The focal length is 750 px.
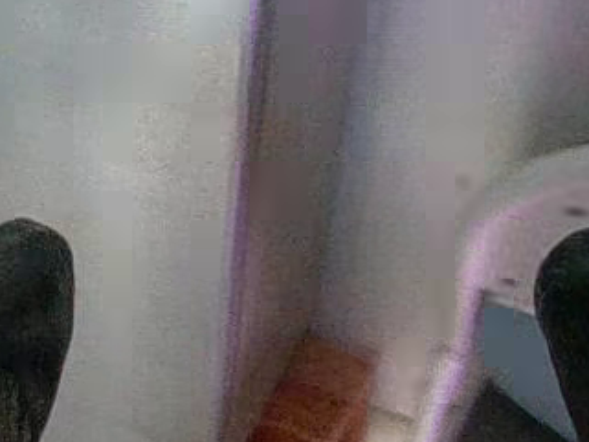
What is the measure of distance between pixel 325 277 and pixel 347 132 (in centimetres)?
21.7

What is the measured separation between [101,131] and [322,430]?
0.50 m

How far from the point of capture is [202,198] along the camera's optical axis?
57.8cm

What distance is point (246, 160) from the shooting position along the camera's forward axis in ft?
1.85

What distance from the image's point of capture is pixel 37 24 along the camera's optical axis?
551 millimetres

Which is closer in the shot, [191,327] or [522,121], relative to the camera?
[191,327]

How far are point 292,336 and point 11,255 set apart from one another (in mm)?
868

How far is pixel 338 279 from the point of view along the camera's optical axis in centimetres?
105.0

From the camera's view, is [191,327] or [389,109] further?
[389,109]

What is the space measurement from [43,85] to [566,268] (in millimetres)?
544

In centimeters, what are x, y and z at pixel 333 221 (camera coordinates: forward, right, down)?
(101.3, 5.0, 0.0)

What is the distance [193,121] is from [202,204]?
0.07 metres

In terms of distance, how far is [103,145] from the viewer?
583 millimetres

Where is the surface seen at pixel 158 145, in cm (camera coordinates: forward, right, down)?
(56.7, -10.6, -5.8)

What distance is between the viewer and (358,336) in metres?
1.08

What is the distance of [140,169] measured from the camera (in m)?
0.58

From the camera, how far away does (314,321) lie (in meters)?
1.08

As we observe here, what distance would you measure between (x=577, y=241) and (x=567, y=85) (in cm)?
85.4

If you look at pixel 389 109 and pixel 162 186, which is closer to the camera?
pixel 162 186

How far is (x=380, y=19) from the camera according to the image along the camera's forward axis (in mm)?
899

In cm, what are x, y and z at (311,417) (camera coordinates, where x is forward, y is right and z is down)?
(91.3, 1.8, 24.4)
